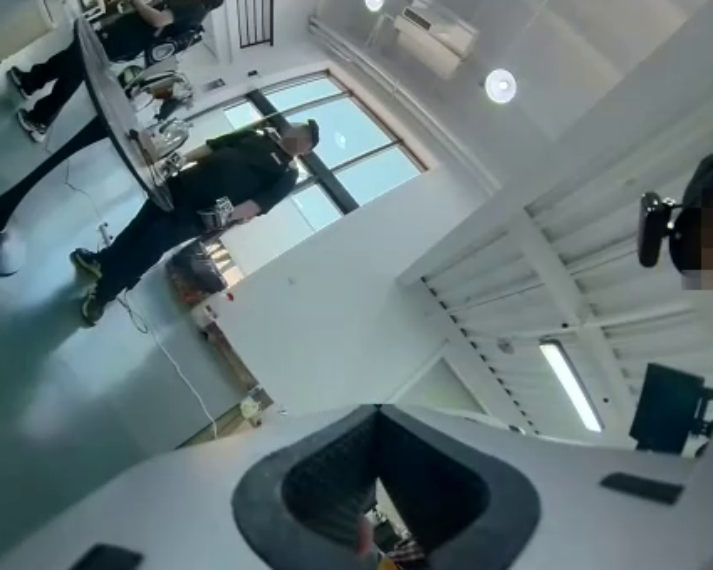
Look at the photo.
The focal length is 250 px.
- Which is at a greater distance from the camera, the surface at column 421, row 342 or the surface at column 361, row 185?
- The surface at column 361, row 185.
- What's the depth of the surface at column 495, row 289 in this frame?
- 246 centimetres.
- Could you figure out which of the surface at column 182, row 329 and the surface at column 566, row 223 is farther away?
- The surface at column 182, row 329.
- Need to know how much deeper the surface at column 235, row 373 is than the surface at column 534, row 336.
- 52 centimetres.
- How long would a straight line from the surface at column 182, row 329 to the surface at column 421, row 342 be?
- 289 centimetres.
